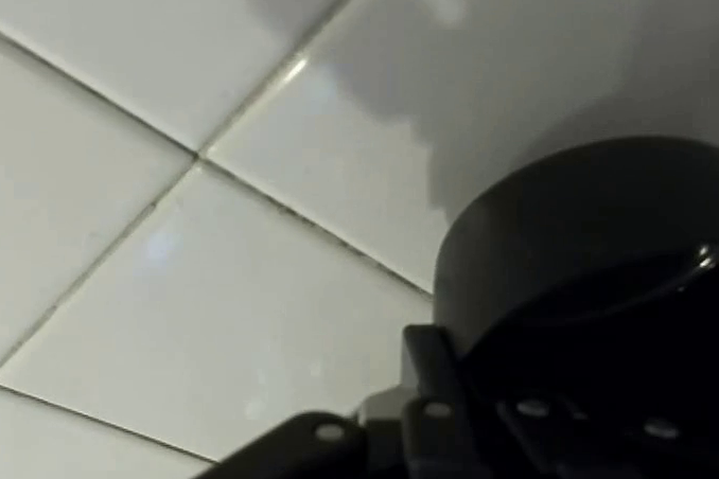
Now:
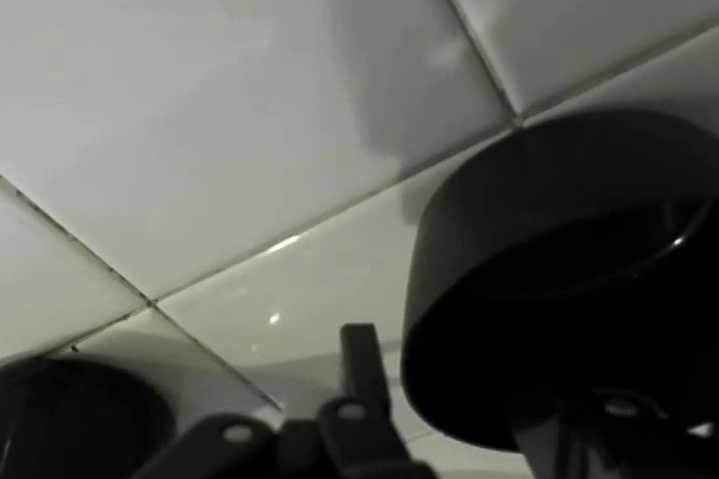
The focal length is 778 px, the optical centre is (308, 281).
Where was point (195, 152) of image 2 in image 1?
hidden
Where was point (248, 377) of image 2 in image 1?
hidden
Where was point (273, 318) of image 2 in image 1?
hidden
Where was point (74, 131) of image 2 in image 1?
[431, 202]
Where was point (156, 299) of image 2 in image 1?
hidden
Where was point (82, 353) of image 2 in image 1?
hidden
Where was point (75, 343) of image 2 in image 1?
hidden
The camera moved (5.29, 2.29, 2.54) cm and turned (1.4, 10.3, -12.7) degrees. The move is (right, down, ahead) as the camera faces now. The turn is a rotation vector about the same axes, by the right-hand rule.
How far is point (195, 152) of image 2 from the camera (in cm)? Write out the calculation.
Same point in image 1: hidden, so can't triangulate
Estimated depth ≈ 18.6 cm
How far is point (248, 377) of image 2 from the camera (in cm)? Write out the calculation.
Same point in image 1: hidden, so can't triangulate
Estimated depth ≈ 25.5 cm
